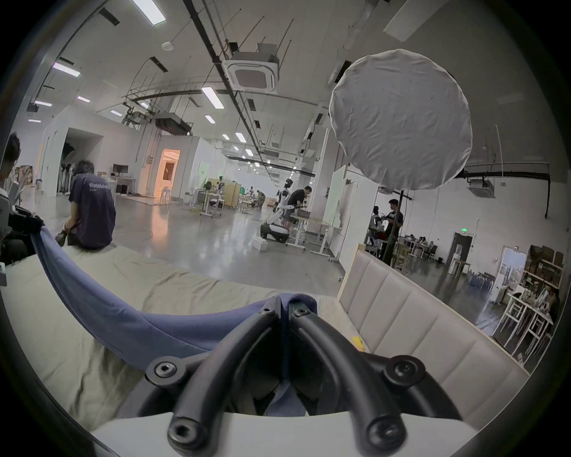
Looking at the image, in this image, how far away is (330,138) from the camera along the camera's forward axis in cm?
542.8

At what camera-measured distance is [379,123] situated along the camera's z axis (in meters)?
0.707

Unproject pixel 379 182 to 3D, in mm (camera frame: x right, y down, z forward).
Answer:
(593, -294, 940)

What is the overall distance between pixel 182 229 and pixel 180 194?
3635mm

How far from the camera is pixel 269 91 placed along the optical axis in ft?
9.121

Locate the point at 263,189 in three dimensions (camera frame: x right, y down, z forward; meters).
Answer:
(-0.946, -1.638, 6.939)

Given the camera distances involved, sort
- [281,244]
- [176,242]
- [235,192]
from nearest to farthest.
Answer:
[176,242] → [281,244] → [235,192]

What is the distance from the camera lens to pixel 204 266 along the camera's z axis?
2022 millimetres

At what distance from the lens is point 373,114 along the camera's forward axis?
2.270 feet

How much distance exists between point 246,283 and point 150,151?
24.266 feet

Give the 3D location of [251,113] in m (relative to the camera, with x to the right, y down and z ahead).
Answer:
(-1.506, -5.053, 6.186)

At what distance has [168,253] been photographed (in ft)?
6.737

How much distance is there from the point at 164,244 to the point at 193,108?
6.371 m

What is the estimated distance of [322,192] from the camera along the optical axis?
5.556m

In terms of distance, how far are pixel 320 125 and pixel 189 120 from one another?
5496 mm

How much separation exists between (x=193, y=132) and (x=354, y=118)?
792.2 cm

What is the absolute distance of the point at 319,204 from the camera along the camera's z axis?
5.538 metres

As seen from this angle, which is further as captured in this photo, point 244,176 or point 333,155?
point 244,176

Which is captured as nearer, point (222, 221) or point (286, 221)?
point (286, 221)

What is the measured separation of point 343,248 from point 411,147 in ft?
8.991

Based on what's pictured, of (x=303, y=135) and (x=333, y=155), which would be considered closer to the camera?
(x=333, y=155)

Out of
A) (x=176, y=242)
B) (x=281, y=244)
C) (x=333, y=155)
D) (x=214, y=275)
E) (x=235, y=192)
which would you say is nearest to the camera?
(x=214, y=275)

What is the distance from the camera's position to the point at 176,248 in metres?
2.271
